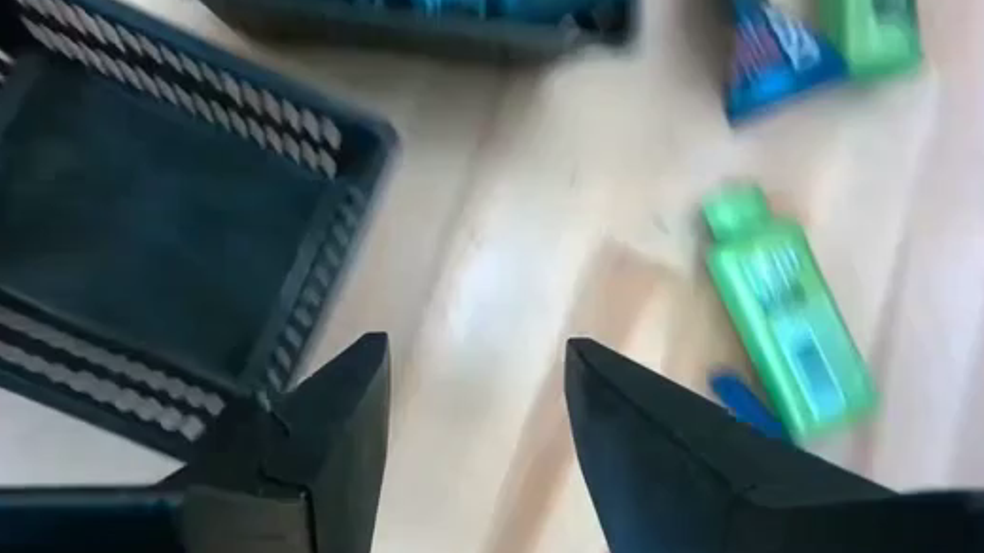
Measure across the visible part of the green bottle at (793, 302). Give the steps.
Actual span ≈ 3.7 cm
Edge pixels: (736, 329), (827, 287)
Span in pixels = √((827 - 736)² + (329 - 287)²) = 100 px
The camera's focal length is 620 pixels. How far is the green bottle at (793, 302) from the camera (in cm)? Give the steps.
Distance = focal length · actual span / span in pixels = 620 · 3.7 / 100 = 22.9 cm
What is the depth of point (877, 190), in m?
0.267
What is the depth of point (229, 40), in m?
0.236
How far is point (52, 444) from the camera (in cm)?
21.0
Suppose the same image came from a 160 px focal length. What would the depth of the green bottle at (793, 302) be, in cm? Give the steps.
Distance = focal length · actual span / span in pixels = 160 · 3.7 / 100 = 5.9 cm
